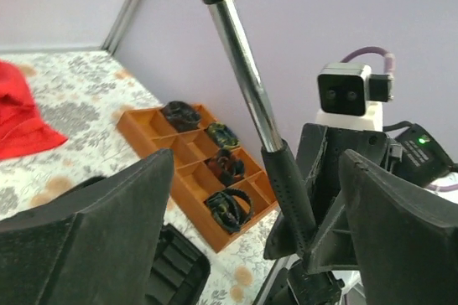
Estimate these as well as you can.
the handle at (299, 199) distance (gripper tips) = 4.3 centimeters
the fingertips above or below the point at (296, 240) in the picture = above
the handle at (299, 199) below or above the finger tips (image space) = below
